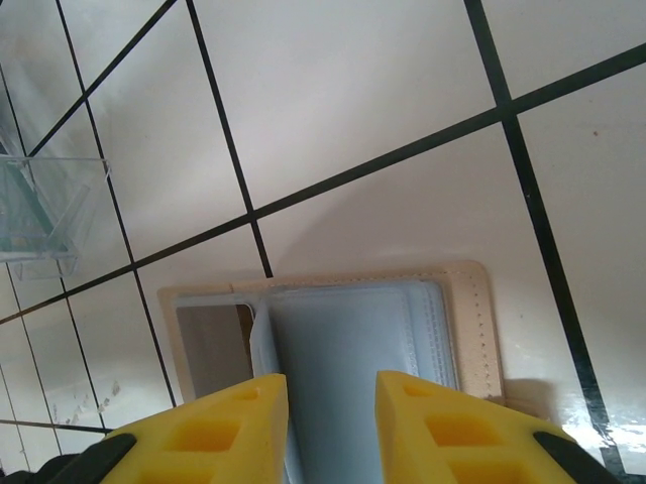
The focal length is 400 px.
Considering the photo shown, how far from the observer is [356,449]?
0.140 metres

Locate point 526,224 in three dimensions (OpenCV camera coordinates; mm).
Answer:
(54, -6, 105)

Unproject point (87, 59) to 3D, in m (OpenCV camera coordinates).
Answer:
(-0.128, -0.102, 0.215)

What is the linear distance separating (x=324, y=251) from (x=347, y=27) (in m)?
0.074

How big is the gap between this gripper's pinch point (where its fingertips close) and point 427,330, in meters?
0.043

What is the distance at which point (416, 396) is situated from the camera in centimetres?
7.7

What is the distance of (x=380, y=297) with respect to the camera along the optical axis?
0.127 m

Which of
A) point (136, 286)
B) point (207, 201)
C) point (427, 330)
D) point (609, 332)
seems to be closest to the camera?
point (609, 332)

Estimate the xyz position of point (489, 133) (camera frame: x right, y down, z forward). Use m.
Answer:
(0.045, -0.030, 0.107)

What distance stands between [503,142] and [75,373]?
1.059ft

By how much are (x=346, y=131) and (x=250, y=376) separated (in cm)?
10.6

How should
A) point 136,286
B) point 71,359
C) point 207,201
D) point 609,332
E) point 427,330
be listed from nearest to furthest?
point 609,332 → point 427,330 → point 207,201 → point 136,286 → point 71,359

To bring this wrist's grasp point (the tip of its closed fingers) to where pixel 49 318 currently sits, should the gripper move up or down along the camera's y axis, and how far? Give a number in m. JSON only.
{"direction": "down", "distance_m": 0.021}

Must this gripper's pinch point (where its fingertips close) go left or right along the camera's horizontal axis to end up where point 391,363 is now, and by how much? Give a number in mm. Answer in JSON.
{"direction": "right", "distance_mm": 20}

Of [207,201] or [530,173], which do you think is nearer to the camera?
[530,173]

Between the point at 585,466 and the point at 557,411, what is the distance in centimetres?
6.2

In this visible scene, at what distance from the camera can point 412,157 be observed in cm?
12.0

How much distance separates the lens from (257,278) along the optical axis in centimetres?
16.6

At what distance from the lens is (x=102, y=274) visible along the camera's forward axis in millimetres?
244

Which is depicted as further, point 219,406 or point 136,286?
point 136,286

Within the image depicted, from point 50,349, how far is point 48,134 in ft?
0.555

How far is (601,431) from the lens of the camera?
4.03 inches

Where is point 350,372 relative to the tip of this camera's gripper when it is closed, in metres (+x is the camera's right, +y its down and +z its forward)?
(0.008, 0.009, 0.044)

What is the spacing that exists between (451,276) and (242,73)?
0.108 metres

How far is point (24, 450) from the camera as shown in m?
0.395

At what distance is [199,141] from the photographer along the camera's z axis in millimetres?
173
